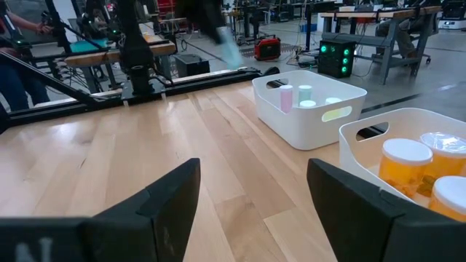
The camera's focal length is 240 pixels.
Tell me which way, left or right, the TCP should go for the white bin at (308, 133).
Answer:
right
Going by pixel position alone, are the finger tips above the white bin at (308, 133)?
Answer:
no
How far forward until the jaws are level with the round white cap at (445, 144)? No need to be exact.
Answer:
approximately 0.14 meters
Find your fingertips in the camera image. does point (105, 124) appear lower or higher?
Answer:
higher
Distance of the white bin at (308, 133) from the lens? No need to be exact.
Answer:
approximately 0.38 meters
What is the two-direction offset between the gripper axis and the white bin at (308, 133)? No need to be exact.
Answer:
0.11 meters right and 0.08 meters down
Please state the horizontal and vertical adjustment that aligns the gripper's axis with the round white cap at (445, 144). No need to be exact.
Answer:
0.23 meters right and 0.05 meters down
